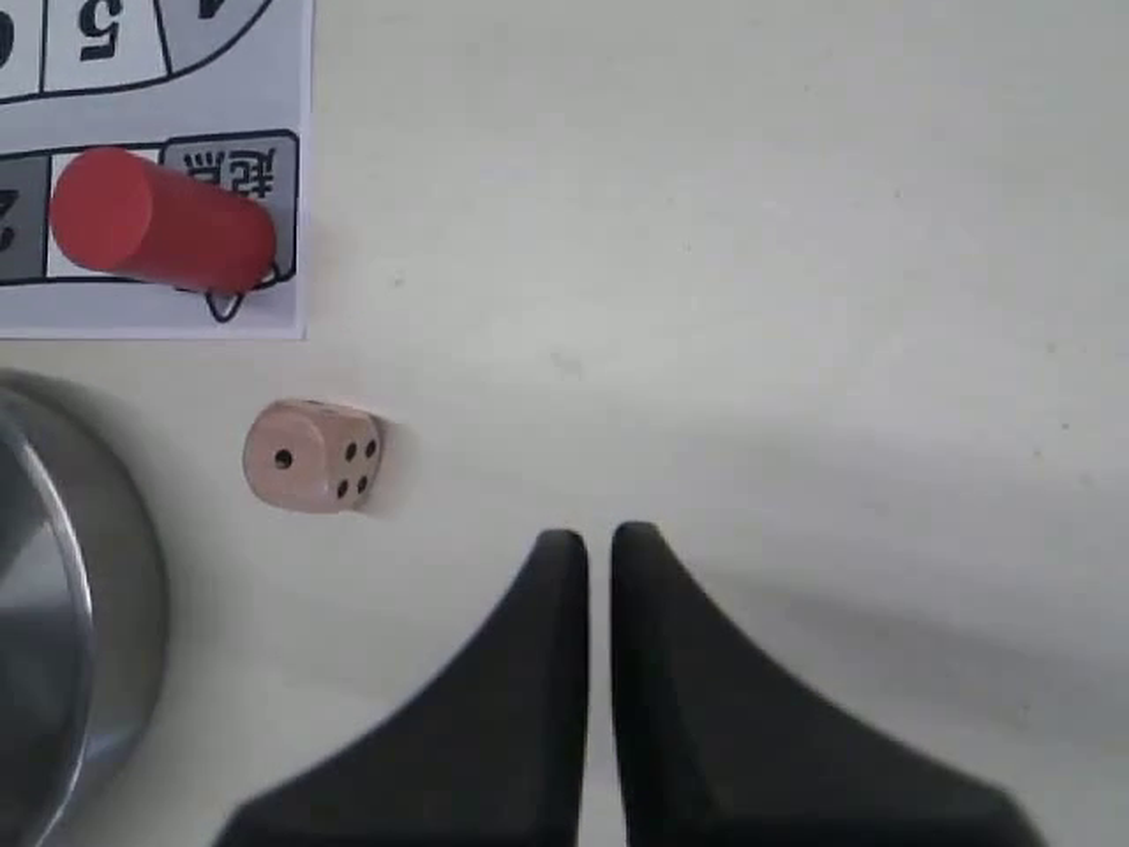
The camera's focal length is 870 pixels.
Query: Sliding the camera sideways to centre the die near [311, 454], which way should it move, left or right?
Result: left
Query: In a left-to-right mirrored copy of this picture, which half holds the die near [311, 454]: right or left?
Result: right
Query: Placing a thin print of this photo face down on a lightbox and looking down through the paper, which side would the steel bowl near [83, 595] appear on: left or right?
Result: right
